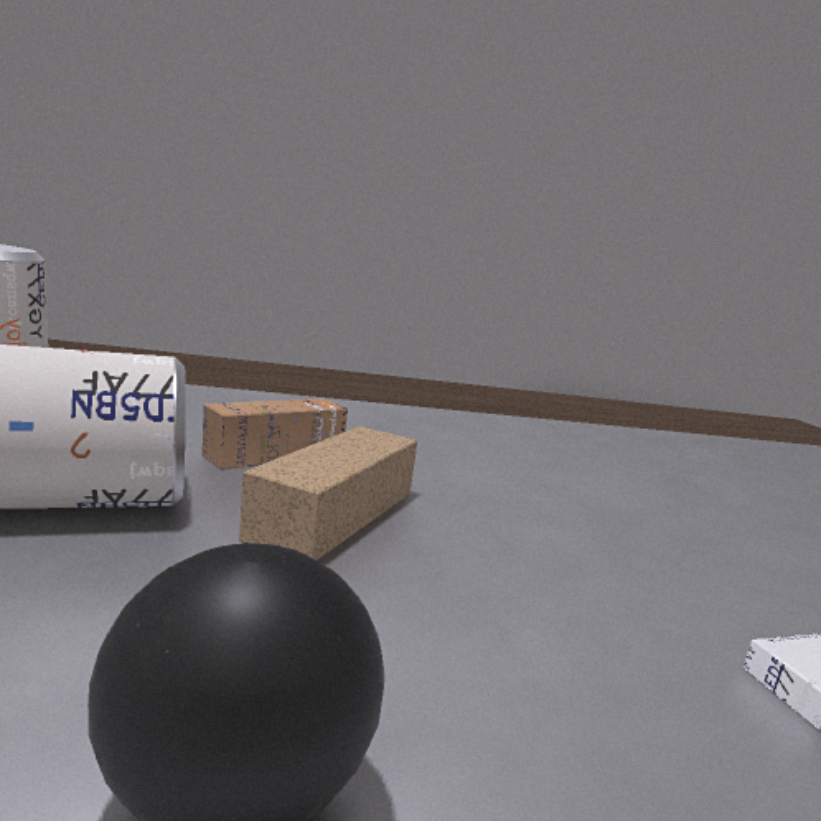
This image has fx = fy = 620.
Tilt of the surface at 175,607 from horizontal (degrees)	36°
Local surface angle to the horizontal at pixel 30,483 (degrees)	66°
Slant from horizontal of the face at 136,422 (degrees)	68°
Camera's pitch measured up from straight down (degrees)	77°
